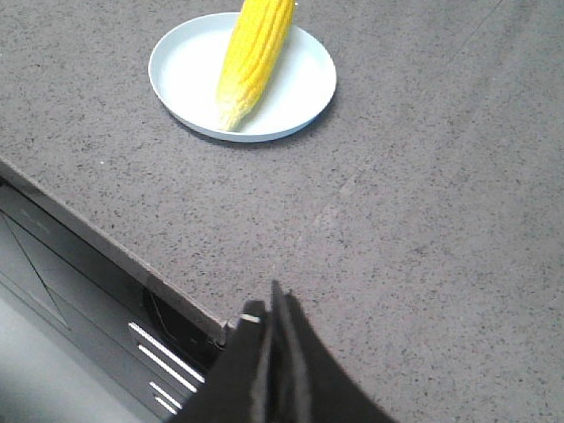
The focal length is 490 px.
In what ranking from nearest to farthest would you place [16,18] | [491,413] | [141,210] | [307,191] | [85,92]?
[491,413], [141,210], [307,191], [85,92], [16,18]

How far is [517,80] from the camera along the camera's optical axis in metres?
0.552

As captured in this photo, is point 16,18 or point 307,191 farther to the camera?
point 16,18

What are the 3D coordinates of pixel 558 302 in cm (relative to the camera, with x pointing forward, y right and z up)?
(39.6, 21.3, -7.0)

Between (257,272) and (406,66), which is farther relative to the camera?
(406,66)

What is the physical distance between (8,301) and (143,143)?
95.9 cm

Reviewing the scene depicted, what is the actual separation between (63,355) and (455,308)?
1.013 m

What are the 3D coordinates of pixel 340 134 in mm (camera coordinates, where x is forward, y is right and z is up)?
(475, 56, 74)

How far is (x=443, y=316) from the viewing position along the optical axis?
1.239 ft

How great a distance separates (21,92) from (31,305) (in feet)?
2.553

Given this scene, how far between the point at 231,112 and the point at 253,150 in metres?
0.040

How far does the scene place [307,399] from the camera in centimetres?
7.4

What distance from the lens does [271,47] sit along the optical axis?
0.470m

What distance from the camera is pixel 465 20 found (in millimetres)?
609

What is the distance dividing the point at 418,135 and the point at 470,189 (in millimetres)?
73

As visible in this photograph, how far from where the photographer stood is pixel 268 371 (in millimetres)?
87

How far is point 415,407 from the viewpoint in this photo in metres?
0.337

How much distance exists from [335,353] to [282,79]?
282 millimetres

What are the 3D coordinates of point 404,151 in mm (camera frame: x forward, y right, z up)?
(471, 115, 56)

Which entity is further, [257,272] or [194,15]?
[194,15]

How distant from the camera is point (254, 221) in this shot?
407 millimetres

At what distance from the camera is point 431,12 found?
0.612m

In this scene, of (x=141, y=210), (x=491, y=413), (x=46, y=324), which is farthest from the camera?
(x=46, y=324)
